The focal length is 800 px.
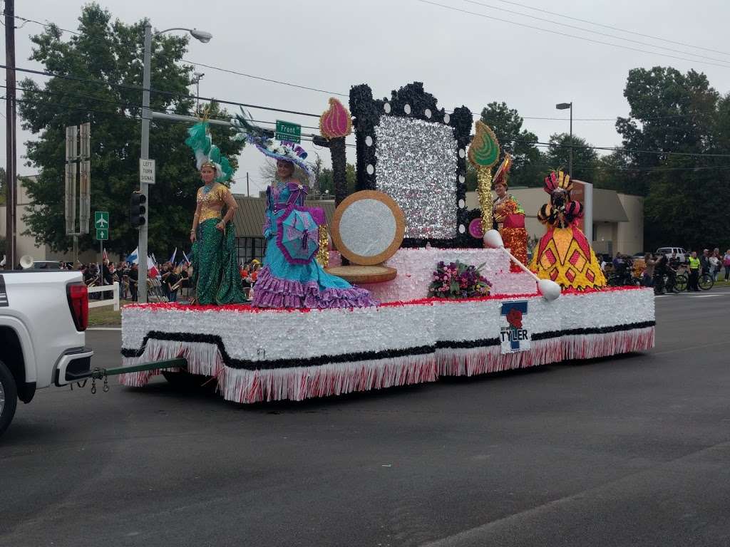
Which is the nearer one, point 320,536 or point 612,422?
point 320,536

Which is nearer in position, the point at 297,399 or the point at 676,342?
the point at 297,399

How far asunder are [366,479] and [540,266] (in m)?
7.44

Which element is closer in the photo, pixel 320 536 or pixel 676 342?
pixel 320 536

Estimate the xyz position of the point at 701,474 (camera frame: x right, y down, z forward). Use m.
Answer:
(2.32, 1.39, 5.50)

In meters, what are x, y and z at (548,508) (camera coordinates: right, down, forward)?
(1.09, 1.40, 4.77)

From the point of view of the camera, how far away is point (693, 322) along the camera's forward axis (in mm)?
17938

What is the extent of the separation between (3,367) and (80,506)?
75.8 inches

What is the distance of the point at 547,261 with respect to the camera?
12.2 metres

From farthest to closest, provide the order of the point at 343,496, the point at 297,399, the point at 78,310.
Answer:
the point at 297,399, the point at 78,310, the point at 343,496

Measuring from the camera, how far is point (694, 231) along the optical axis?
2163 inches

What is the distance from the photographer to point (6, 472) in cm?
566

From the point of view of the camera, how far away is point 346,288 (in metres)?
9.06

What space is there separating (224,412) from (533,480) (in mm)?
3583

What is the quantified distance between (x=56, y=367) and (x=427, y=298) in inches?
214

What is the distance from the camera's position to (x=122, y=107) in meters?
36.2

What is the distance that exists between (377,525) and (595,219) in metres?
50.9

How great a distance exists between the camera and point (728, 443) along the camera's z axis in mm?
6422

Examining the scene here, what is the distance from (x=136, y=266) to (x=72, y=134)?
6.12m

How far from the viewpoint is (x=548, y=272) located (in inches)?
475

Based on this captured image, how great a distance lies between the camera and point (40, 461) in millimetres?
5996

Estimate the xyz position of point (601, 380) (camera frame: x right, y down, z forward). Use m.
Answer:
(2.96, 1.34, 10.02)

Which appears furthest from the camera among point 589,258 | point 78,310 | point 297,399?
point 589,258
